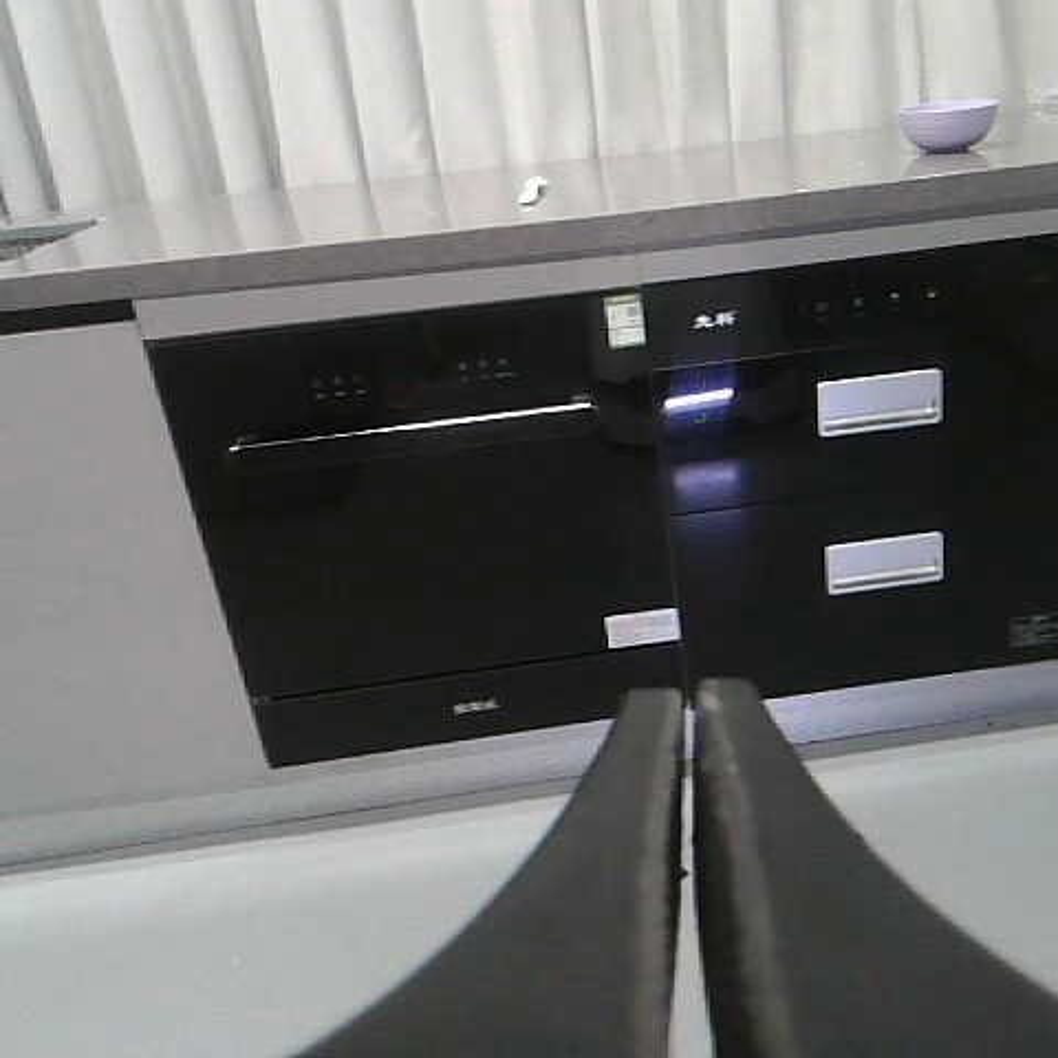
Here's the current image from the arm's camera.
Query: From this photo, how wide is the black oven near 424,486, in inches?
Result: About 22.3 in.
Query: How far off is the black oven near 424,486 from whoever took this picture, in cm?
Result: The depth is 137.7 cm.
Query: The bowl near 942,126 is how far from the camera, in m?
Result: 1.423 m, roughly.
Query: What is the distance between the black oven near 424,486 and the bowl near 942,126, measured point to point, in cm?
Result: It comes to 80.8 cm.
